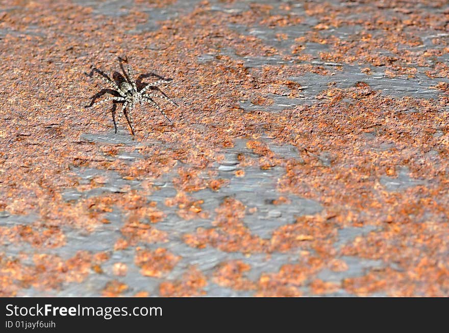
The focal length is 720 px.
Q1. Check whether the width of the spider is under 10 mm.
1: No
2: Yes
A1. 1: No

Q2. Tell me the distance from the viewpoint to the spider.
1: 562 mm
2: 314 mm
3: 1006 mm
4: 175 mm
A2. 4: 175 mm

